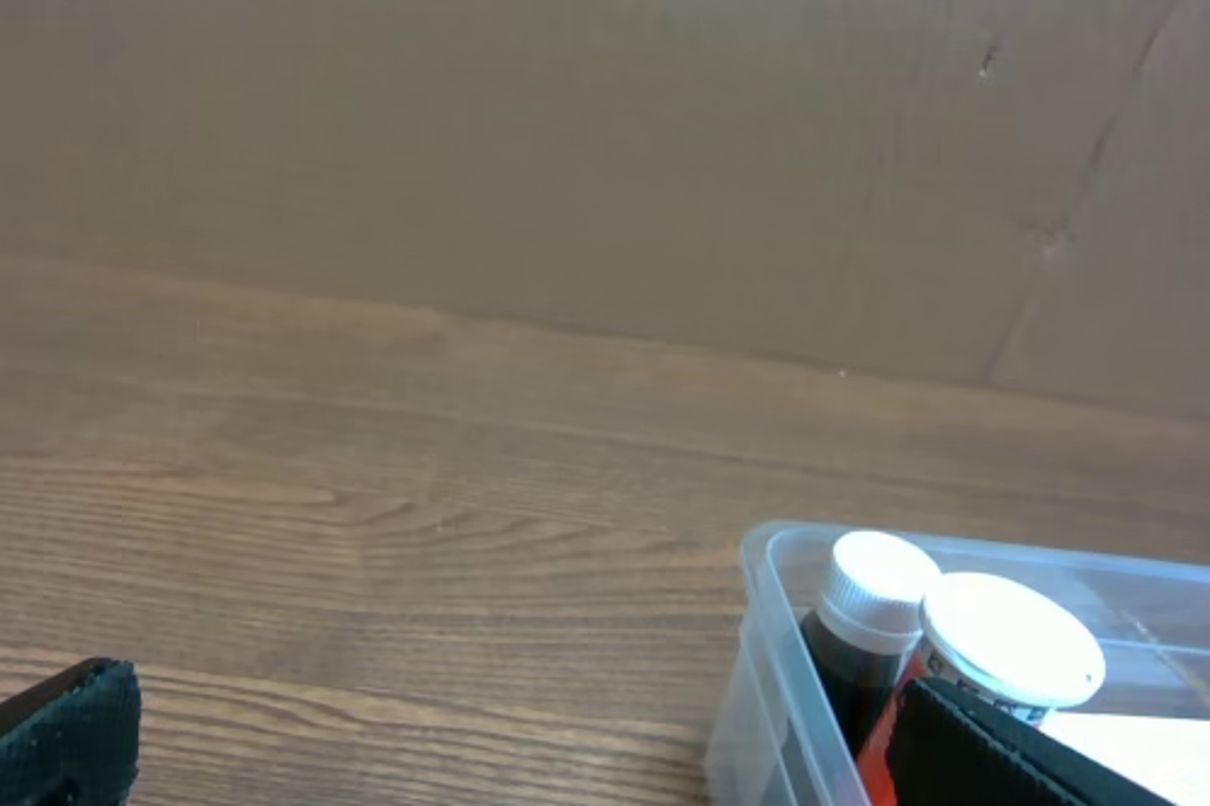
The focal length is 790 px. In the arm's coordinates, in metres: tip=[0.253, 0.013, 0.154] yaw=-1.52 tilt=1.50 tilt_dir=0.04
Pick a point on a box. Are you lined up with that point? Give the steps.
Box: at (1186, 620)
Where the gripper would land if lowered vertically: below the picture
Error right in the picture ≈ 0.247 m
Error up in the picture ≈ 0.134 m
Picture right, in the arm's axes = (cos(yaw), sin(yaw)) = (cos(-1.52), sin(-1.52)) = (0.051, -0.999)
Picture up, in the arm's axes = (-sin(yaw), cos(yaw)) = (0.999, 0.051)
Move = error right × picture right + error up × picture up = 0.247 × (0.051, -0.999) + 0.134 × (0.999, 0.051) = (0.146, -0.240) m
Goal = tip + move = (0.253, 0.013) + (0.146, -0.240) = (0.399, -0.227) m
Length of the move = √(0.146² + (-0.240)²) = 0.281 m
Lined up (within 0.02 m)? 0.281 ≥ 0.02, so no
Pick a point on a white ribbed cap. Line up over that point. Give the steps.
White ribbed cap: at (885, 571)
Where the gripper would land if lowered vertically: below the picture
Error right in the picture ≈ 0.110 m
Error up in the picture ≈ 0.100 m
Picture right, in the arm's axes = (cos(yaw), sin(yaw)) = (cos(-1.52), sin(-1.52)) = (0.051, -0.999)
Picture up, in the arm's axes = (-sin(yaw), cos(yaw)) = (0.999, 0.051)
Move = error right × picture right + error up × picture up = 0.110 × (0.051, -0.999) + 0.100 × (0.999, 0.051) = (0.106, -0.105) m
Goal = tip + move = (0.253, 0.013) + (0.106, -0.105) = (0.359, -0.092) m
Length of the move = √(0.106² + (-0.105)²) = 0.149 m
Lined up to begin with (within 0.02 m)? 0.149 ≥ 0.02, so no
